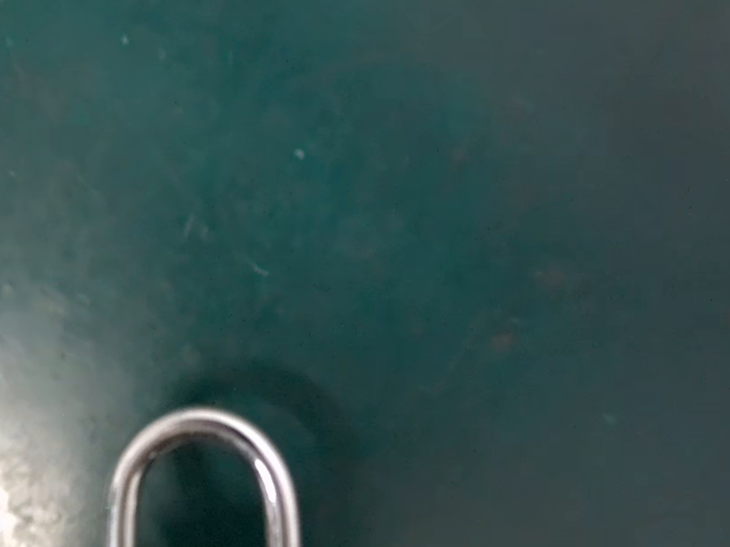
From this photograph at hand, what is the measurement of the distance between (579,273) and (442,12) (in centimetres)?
4.2

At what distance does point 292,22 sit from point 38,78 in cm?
3.8

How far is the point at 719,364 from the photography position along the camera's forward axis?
111 millimetres

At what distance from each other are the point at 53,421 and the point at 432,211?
0.066 m

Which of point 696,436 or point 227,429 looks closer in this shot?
point 227,429

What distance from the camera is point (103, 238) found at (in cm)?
8.6

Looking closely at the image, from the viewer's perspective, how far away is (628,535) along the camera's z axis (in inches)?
4.30

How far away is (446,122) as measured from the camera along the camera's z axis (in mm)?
98

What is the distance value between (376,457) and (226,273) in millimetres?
36

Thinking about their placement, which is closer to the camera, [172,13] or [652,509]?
[172,13]

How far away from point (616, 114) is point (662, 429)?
0.046 m

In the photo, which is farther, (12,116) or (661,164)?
(661,164)

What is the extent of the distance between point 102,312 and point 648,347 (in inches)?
3.31

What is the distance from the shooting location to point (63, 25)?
8.2 cm

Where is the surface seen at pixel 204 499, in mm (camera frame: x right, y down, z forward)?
(-25, 34, 92)

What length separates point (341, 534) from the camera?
0.098 m

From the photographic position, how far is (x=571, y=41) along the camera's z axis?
101 mm

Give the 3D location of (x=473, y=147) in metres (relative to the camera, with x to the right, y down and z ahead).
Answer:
(0.015, -0.017, 0.099)

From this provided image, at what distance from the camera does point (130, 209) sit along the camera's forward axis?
0.086 meters

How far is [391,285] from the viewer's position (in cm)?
9.7

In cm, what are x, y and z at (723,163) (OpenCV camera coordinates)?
(5.1, -1.5, 10.8)
